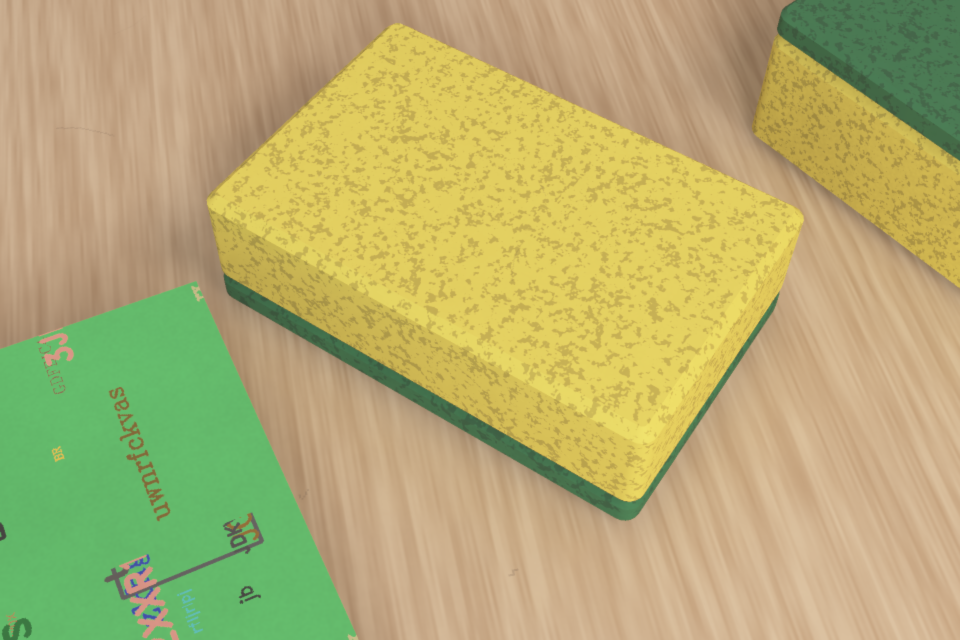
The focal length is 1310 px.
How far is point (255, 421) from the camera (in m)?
0.217
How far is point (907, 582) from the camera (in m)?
0.227
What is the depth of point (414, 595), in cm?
22.3
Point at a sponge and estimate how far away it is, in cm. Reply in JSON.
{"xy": [506, 261], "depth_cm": 23.0}
